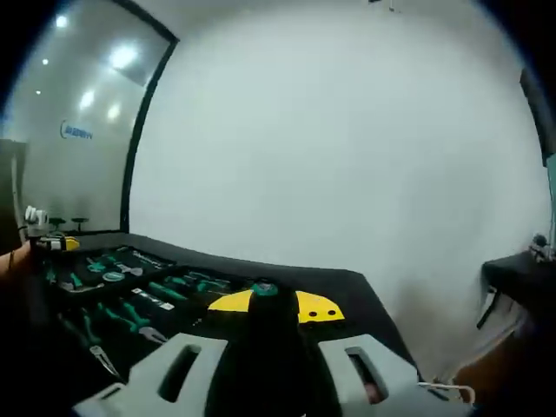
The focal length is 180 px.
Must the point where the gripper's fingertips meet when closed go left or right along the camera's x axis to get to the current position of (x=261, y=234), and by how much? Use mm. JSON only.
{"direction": "left", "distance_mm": 61}

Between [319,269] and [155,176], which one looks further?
[155,176]

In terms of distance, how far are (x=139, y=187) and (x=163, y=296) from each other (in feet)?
2.906

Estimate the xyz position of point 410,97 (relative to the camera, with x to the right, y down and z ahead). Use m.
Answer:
(0.540, -0.443, 0.487)

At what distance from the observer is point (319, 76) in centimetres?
58.9

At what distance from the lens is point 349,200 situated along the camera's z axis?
0.568m

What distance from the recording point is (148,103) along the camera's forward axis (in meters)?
0.868

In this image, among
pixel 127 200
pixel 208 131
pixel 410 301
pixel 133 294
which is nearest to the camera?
pixel 133 294

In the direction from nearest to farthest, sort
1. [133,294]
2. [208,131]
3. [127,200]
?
[133,294] < [208,131] < [127,200]

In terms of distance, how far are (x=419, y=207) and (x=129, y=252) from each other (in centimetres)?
95.2

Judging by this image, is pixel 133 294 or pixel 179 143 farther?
pixel 179 143

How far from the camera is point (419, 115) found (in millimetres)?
483

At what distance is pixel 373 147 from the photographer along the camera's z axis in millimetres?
543

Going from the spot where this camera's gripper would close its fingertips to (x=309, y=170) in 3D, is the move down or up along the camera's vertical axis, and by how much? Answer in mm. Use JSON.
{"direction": "up", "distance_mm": 182}

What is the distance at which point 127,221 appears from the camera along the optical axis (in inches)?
33.85

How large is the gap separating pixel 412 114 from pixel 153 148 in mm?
1250

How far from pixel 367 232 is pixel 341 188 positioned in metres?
0.170

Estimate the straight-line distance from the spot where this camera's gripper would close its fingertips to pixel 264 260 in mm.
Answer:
533

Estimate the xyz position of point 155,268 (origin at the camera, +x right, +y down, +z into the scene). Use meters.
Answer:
(-0.284, 0.144, 0.351)

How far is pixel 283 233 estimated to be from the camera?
626 mm

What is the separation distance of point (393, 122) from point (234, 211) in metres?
0.687

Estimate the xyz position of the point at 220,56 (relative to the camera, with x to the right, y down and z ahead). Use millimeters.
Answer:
(-308, -837, 726)

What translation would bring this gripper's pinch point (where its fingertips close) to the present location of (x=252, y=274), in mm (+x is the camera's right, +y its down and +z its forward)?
(-72, 116, 320)

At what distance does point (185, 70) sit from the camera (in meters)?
0.794

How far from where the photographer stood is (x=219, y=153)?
70.0 centimetres

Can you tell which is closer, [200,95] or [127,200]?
[200,95]

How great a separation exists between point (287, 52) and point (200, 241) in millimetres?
944
